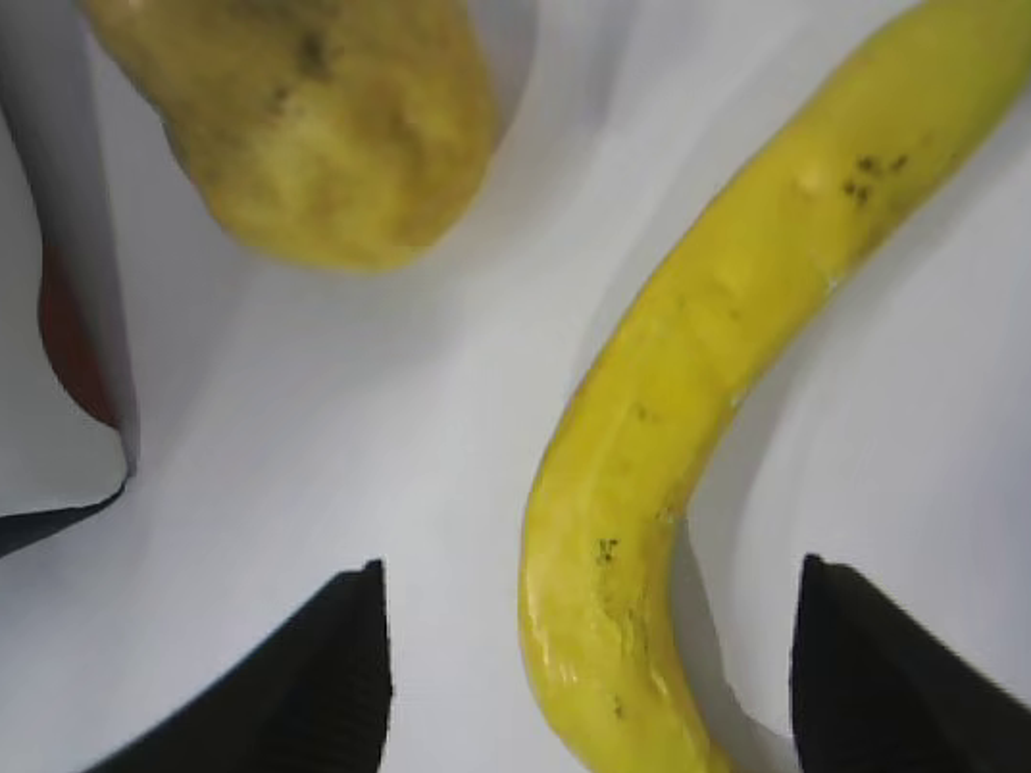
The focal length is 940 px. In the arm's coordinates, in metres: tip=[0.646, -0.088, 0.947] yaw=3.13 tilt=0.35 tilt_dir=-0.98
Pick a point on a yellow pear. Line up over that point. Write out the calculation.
Yellow pear: pixel (331, 124)
Spot straight below the gripper: (660, 488)
Gap right in the image ~ -0.060 m
Gap up in the image ~ 0.073 m
Image right, in the arm's axes = (cos(yaw), sin(yaw)) = (cos(3.13), sin(3.13)) = (-1.000, 0.012)
Image up, in the arm's axes = (-sin(yaw), cos(yaw)) = (-0.012, -1.000)
Move = gap right * image right + gap up * image up = -0.060 * (-1.000, 0.012) + 0.073 * (-0.012, -1.000) = (0.059, -0.074) m
New position = tip + move = (0.646, -0.088) + (0.059, -0.074) = (0.705, -0.162) m
Length of the move = sqrt(0.059**2 + (-0.074)**2) = 0.095 m
Already lined up (within 0.02 m)? 0.095 >= 0.02, so no
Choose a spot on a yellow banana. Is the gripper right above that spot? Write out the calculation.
Yellow banana: pixel (926, 87)
Spot straight below the gripper: (660, 488)
Gap right in the image ~ 0.052 m
Gap up in the image ~ 0.083 m
Image right, in the arm's axes = (cos(yaw), sin(yaw)) = (cos(3.13), sin(3.13)) = (-1.000, 0.012)
Image up, in the arm's axes = (-sin(yaw), cos(yaw)) = (-0.012, -1.000)
Move = gap right * image right + gap up * image up = 0.052 * (-1.000, 0.012) + 0.083 * (-0.012, -1.000) = (-0.053, -0.082) m
New position = tip + move = (0.646, -0.088) + (-0.053, -0.082) = (0.593, -0.170) m
Length of the move = sqrt((-0.053)**2 + (-0.082)**2) = 0.098 m
Lined up (within 0.02 m)? 0.098 >= 0.02, so no
